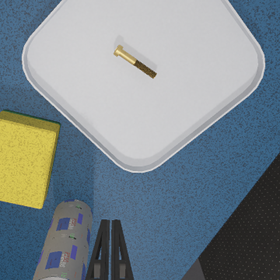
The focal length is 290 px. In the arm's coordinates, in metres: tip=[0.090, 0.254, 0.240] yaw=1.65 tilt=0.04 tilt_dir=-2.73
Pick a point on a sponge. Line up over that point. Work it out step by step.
Sponge: pixel (21, 158)
Where the gripper would land: (114, 110)
Offset right in the picture ≈ -0.106 m
Offset up in the picture ≈ -0.051 m
Picture right, in the arm's axes = (cos(yaw), sin(yaw)) = (cos(1.65), sin(1.65)) = (-0.079, 0.997)
Picture up, in the arm's axes = (-sin(yaw), cos(yaw)) = (-0.997, -0.079)
Move = offset right × picture right + offset up × picture up = -0.106 × (-0.079, 0.997) + (-0.051) × (-0.997, -0.079) = (0.059, -0.102) m
Target = tip + move = (0.090, 0.254) + (0.059, -0.102) = (0.149, 0.152) m
Length of the move = √(0.059² + (-0.102)²) = 0.118 m
Already lined up (within 0.02 m)? 0.118 ≥ 0.02, so no
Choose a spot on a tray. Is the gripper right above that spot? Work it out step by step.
Tray: pixel (126, 98)
Where the gripper would land: (114, 110)
Offset right in the picture ≈ 0.013 m
Offset up in the picture ≈ 0.015 m
Picture right, in the arm's axes = (cos(yaw), sin(yaw)) = (cos(1.65), sin(1.65)) = (-0.079, 0.997)
Picture up, in the arm's axes = (-sin(yaw), cos(yaw)) = (-0.997, -0.079)
Move = offset right × picture right + offset up × picture up = 0.013 × (-0.079, 0.997) + 0.015 × (-0.997, -0.079) = (-0.016, 0.012) m
Target = tip + move = (0.090, 0.254) + (-0.016, 0.012) = (0.074, 0.266) m
Length of the move = √((-0.016)² + 0.012²) = 0.02000 m
Lined up (within 0.02 m)? 0.02000 ≥ 0.02, so no
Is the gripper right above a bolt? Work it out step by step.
Bolt: pixel (134, 61)
Where the gripper would land: (114, 110)
Offset right in the picture ≈ 0.020 m
Offset up in the picture ≈ 0.058 m
Picture right, in the arm's axes = (cos(yaw), sin(yaw)) = (cos(1.65), sin(1.65)) = (-0.079, 0.997)
Picture up, in the arm's axes = (-sin(yaw), cos(yaw)) = (-0.997, -0.079)
Move = offset right × picture right + offset up × picture up = 0.020 × (-0.079, 0.997) + 0.058 × (-0.997, -0.079) = (-0.059, 0.015) m
Target = tip + move = (0.090, 0.254) + (-0.059, 0.015) = (0.031, 0.269) m
Length of the move = √((-0.059)² + 0.015²) = 0.061 m
Lined up (within 0.02 m)? 0.061 ≥ 0.02, so no
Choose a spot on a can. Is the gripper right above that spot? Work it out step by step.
Can: pixel (66, 243)
Where the gripper would land: (114, 110)
Offset right in the picture ≈ -0.049 m
Offset up in the picture ≈ -0.127 m
Picture right, in the arm's axes = (cos(yaw), sin(yaw)) = (cos(1.65), sin(1.65)) = (-0.079, 0.997)
Picture up, in the arm's axes = (-sin(yaw), cos(yaw)) = (-0.997, -0.079)
Move = offset right × picture right + offset up × picture up = -0.049 × (-0.079, 0.997) + (-0.127) × (-0.997, -0.079) = (0.130, -0.039) m
Target = tip + move = (0.090, 0.254) + (0.130, -0.039) = (0.220, 0.215) m
Length of the move = √(0.130² + (-0.039)²) = 0.136 m
Lined up (within 0.02 m)? 0.136 ≥ 0.02, so no
